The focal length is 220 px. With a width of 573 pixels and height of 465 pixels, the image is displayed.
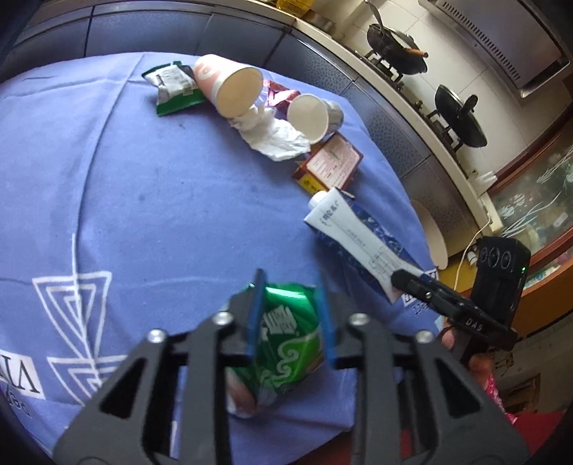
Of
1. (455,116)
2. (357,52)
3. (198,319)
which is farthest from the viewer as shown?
(357,52)

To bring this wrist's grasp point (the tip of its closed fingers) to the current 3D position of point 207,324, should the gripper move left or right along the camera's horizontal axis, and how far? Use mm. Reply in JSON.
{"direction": "left", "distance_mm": 30}

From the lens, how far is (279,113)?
29.8 cm

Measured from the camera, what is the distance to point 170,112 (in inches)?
8.14

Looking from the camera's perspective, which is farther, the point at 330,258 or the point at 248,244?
the point at 330,258

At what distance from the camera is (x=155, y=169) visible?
0.173 meters

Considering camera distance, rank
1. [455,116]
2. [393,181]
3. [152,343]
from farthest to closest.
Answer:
1. [455,116]
2. [393,181]
3. [152,343]

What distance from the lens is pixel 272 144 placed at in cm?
25.2

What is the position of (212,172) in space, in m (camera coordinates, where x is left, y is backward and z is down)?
(0.076, -0.206, -0.054)

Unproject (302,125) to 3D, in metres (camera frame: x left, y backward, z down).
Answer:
(-0.018, -0.276, -0.137)

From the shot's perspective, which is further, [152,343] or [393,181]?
[393,181]

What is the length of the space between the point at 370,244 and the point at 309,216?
0.061 m

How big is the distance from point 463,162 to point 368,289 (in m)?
1.150

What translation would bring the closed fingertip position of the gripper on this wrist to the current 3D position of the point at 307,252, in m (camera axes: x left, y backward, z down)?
(-0.019, -0.096, -0.008)

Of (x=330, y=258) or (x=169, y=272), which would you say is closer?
(x=169, y=272)

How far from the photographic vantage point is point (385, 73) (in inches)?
28.68

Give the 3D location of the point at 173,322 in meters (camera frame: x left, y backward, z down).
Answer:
(0.084, -0.133, 0.070)

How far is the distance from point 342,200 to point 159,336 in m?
0.176

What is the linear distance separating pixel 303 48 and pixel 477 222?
93.0cm

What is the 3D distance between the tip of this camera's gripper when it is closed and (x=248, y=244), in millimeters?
76

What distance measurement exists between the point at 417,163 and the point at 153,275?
78.6 cm

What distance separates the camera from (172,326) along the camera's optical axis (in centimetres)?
13.1

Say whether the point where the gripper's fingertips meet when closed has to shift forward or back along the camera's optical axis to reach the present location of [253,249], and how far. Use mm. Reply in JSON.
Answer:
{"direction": "forward", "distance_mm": 65}

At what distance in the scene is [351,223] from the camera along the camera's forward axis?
0.192 metres

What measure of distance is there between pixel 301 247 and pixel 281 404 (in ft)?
0.510

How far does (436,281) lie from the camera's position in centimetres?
17.2

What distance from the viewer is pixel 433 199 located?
0.662 m
